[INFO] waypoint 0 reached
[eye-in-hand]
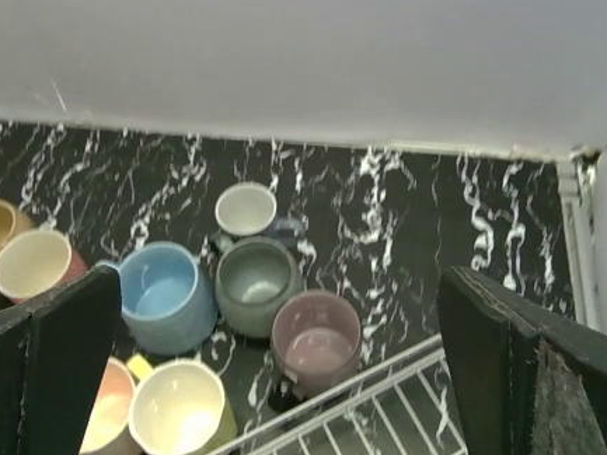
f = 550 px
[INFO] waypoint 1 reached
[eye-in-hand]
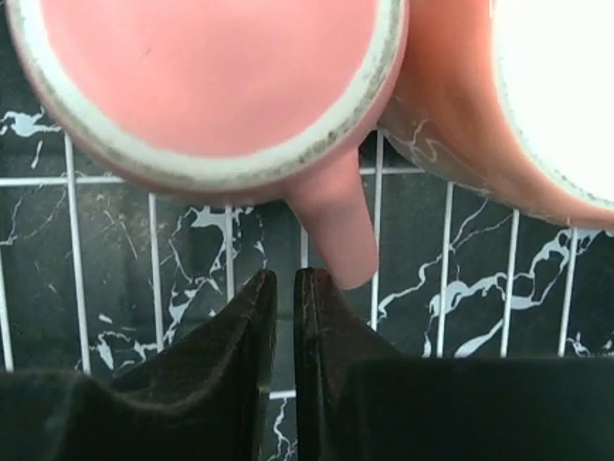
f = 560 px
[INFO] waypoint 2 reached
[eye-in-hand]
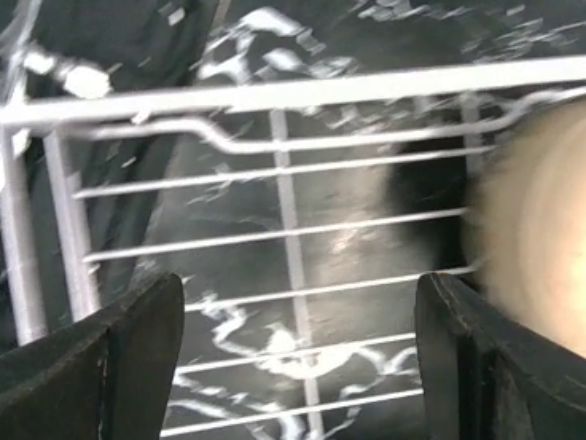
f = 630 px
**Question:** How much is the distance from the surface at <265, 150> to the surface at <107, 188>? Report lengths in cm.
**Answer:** about 7.6 cm

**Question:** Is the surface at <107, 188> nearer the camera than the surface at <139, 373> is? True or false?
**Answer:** false

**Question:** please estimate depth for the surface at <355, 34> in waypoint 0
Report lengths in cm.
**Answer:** about 65.9 cm

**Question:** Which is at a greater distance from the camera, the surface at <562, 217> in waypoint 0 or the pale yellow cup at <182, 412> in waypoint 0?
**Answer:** the surface at <562, 217> in waypoint 0

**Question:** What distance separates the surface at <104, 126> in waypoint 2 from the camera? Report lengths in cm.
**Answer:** about 30.2 cm

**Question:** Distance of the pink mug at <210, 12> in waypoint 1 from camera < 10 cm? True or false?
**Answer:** true

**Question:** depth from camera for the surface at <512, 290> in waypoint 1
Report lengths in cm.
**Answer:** about 26.0 cm

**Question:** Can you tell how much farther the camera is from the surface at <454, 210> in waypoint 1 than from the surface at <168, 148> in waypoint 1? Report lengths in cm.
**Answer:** about 16.5 cm

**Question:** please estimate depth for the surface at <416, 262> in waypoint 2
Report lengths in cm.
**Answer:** about 31.7 cm

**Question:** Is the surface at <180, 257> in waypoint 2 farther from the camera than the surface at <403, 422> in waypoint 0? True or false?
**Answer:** false

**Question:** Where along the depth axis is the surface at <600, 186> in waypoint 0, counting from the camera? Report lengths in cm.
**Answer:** about 71.9 cm

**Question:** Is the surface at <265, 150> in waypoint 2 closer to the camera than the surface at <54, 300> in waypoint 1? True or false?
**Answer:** false

